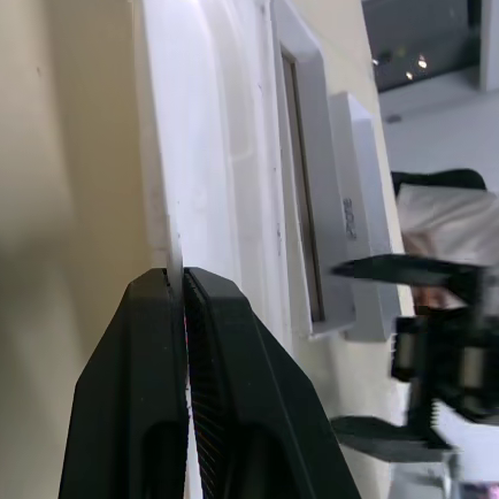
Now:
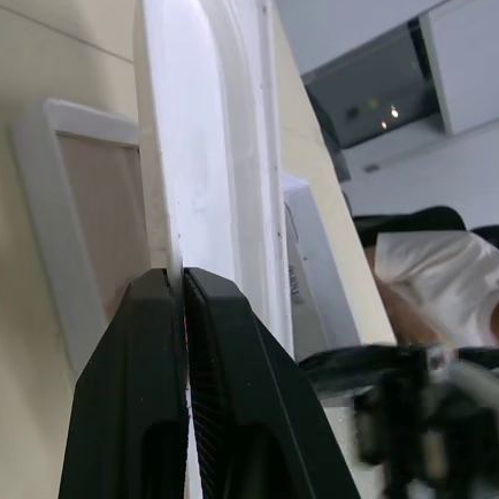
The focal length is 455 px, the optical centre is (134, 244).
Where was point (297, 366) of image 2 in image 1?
on the gripper
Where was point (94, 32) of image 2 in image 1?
out of view
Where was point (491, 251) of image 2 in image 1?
out of view
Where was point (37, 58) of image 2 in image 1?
out of view
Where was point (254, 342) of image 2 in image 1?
on the gripper
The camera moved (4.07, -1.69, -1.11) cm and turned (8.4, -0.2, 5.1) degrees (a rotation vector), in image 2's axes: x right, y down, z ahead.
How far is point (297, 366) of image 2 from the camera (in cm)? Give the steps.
Match in image 1: it moves with the camera, so can't triangulate
Depth ≈ 6.8 cm
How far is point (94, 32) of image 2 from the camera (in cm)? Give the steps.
Match in image 1: out of view, so can't triangulate
Depth ≈ 24.5 cm
